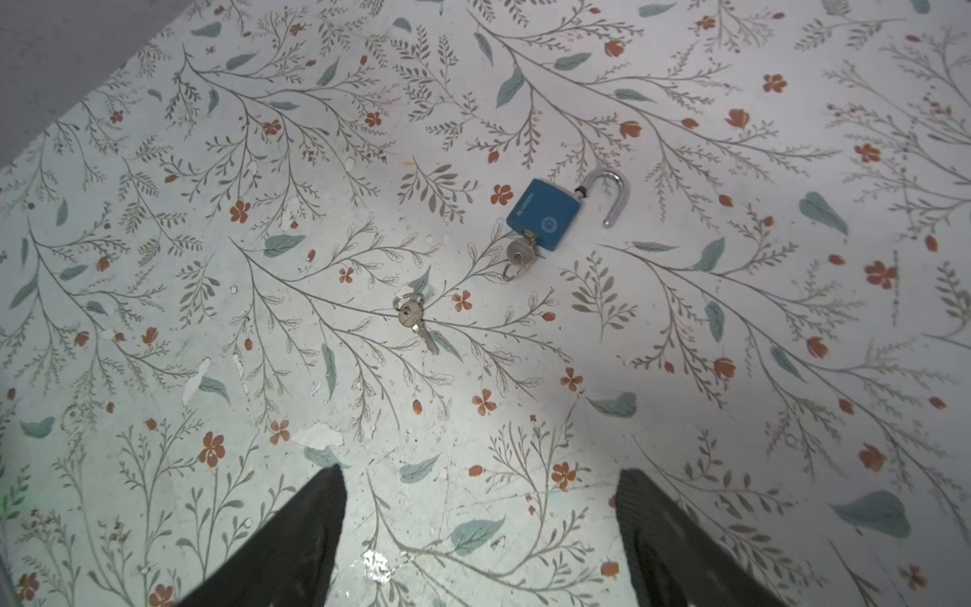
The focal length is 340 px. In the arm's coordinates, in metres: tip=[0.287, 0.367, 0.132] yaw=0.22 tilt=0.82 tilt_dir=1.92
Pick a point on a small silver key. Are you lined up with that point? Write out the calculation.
Small silver key: pixel (409, 314)
Spot straight below the gripper: (504, 456)
Error right in the picture ≈ -0.061 m
Error up in the picture ≈ 0.082 m
Picture right, in the arm's axes = (cos(yaw), sin(yaw)) = (cos(0.22), sin(0.22)) = (0.976, 0.218)
Picture up, in the arm's axes = (-sin(yaw), cos(yaw)) = (-0.218, 0.976)
Move = error right × picture right + error up × picture up = -0.061 × (0.976, 0.218) + 0.082 × (-0.218, 0.976) = (-0.077, 0.067) m
Goal = tip + move = (0.287, 0.367) + (-0.077, 0.067) = (0.210, 0.434) m
Distance to move = √((-0.077)² + 0.067²) = 0.102 m
Lined up (within 0.02 m)? 0.102 ≥ 0.02, so no
